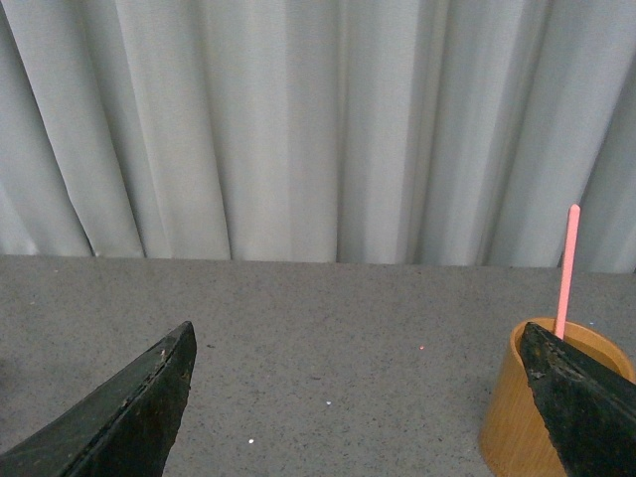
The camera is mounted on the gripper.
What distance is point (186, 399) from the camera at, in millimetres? roughly 94 millimetres
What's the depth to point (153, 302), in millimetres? roughly 547 millimetres
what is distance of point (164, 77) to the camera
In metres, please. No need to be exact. roughly 0.49 metres
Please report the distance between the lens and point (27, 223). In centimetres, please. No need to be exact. roughly 62 centimetres
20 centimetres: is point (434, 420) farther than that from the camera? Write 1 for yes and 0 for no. 1
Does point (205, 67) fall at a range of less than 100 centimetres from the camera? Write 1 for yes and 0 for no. 1
